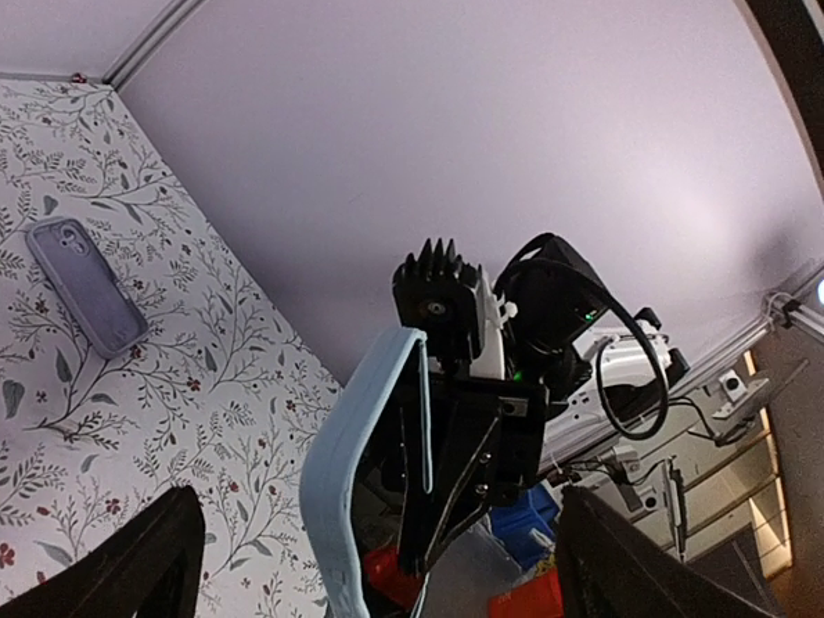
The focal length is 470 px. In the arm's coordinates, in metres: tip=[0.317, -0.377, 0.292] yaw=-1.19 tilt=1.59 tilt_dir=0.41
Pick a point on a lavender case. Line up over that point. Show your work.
Lavender case: pixel (68, 257)
Going straight down, the gripper lands at: (345, 532)
Offset right in the picture ≈ -0.146 m
Offset up in the picture ≈ 0.304 m
Picture right, in the arm's axes = (cos(yaw), sin(yaw)) = (cos(-1.19), sin(-1.19)) = (0.372, -0.928)
Picture up, in the arm's axes = (-sin(yaw), cos(yaw)) = (0.928, 0.372)
Move = offset right × picture right + offset up × picture up = -0.146 × (0.372, -0.928) + 0.304 × (0.928, 0.372) = (0.228, 0.249) m
Target = tip + move = (0.317, -0.377) + (0.228, 0.249) = (0.545, -0.128) m
Length of the move = √(0.228² + 0.249²) = 0.338 m
Already lined up (within 0.02 m)? 0.338 ≥ 0.02, so no
